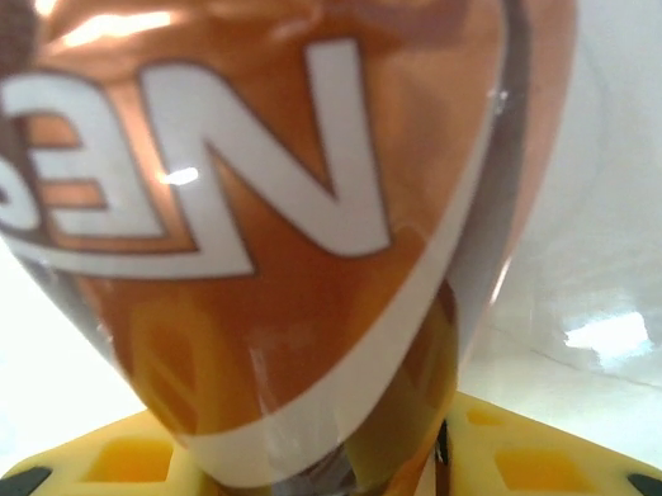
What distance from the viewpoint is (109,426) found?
76mm

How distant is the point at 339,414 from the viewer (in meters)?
0.057

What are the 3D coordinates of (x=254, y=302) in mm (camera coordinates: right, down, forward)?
(-8, 5, 50)

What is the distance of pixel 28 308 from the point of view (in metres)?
0.129

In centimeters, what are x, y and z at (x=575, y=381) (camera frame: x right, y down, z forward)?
(5.1, 2.8, 10.4)

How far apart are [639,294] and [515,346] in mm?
26

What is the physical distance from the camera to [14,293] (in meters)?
0.129

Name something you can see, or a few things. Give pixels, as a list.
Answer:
- brown-labelled bottle (244, 188)

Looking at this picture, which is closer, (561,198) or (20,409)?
(561,198)

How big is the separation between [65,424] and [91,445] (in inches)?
3.10

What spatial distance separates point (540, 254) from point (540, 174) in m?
0.016

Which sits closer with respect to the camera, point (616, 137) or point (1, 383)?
point (616, 137)

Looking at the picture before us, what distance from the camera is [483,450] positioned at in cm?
6.9

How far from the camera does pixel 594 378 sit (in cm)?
10.3

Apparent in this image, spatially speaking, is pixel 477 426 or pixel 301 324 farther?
pixel 477 426

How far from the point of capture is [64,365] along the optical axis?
0.131m

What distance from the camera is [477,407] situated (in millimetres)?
84

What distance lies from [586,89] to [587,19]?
0.48 inches
